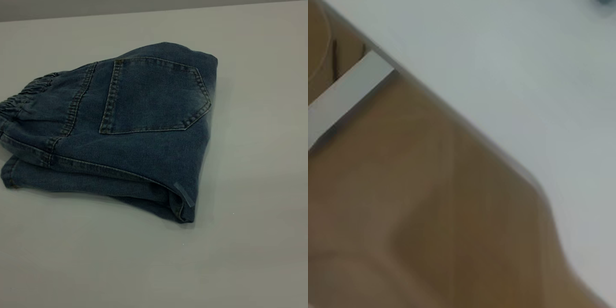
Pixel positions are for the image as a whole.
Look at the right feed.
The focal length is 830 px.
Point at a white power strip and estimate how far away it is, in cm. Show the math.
Position in the image: (340, 101)
Edge pixels: (327, 88), (353, 116)
Apparent size = √((353 − 327)² + (116 − 88)²) = 38 px
Real size ≈ 7.3 cm
Distance from the camera = focal length × real size / apparent size = 830 × 7.3 / 38 = 159.4 cm
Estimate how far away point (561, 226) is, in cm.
43.8
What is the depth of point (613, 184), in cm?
44.6
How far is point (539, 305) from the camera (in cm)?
134.2
